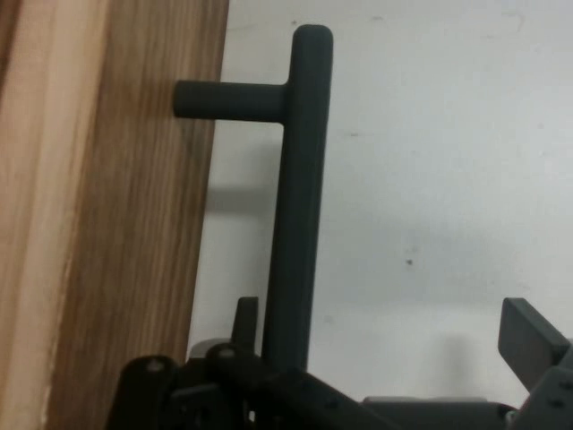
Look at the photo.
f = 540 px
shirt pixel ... Not in this picture
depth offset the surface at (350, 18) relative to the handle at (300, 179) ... 4 in
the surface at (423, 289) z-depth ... 9 in
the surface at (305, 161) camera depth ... 6 in
